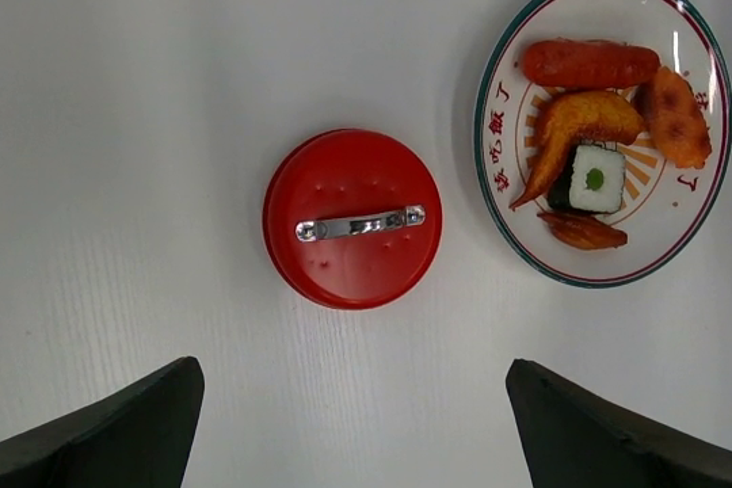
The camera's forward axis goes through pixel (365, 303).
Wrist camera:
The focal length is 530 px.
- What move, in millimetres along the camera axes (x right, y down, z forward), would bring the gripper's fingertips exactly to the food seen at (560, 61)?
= [118, -163, 164]
